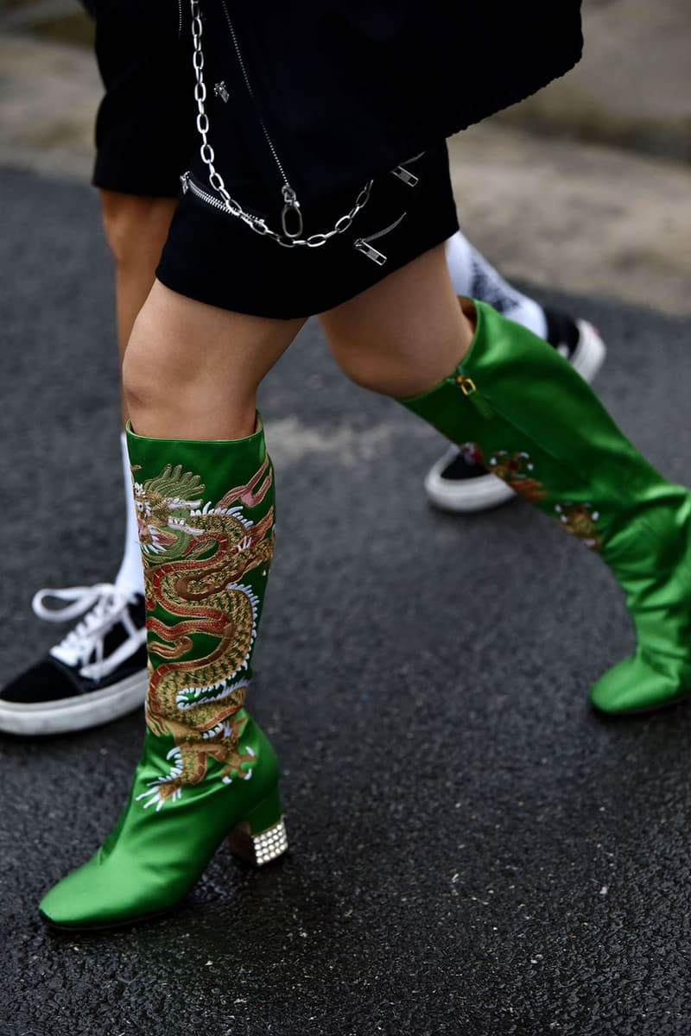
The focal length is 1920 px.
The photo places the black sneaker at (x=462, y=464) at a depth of 2.37 m.
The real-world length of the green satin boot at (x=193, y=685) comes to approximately 0.42 m.
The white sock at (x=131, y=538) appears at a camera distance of 2.01 m.
